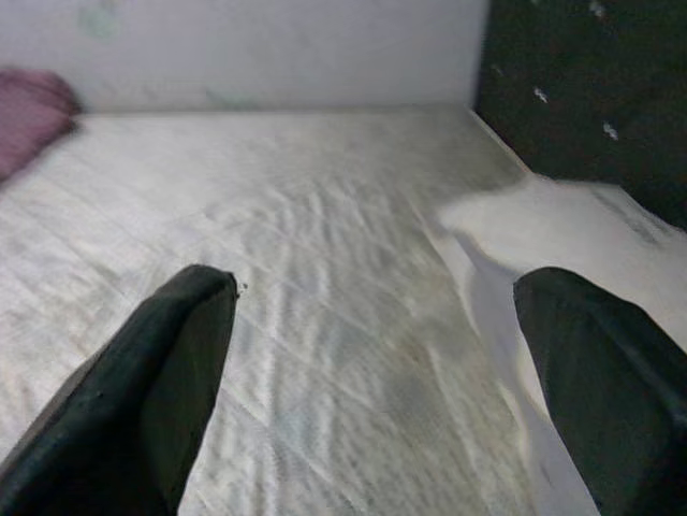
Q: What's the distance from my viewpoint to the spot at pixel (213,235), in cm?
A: 80.5 cm
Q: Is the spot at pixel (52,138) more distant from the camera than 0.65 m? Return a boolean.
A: True
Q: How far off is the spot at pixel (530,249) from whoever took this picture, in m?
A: 0.527 m
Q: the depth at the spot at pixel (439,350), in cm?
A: 60.0 cm
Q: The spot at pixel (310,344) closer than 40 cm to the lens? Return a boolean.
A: False
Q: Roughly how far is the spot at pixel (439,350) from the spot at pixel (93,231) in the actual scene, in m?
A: 0.654 m
